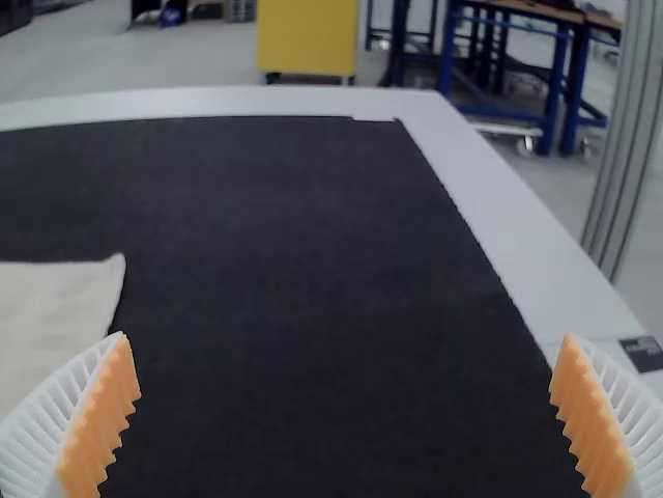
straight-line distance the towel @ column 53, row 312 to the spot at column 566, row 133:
3156 millimeters
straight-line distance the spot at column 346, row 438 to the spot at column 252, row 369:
87 millimeters
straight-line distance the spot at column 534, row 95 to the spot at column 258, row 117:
3373 millimeters
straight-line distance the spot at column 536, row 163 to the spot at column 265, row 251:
2639 millimeters
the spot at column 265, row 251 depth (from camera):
524 millimeters
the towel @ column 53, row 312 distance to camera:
413 millimeters
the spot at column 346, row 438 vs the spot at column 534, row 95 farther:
the spot at column 534, row 95
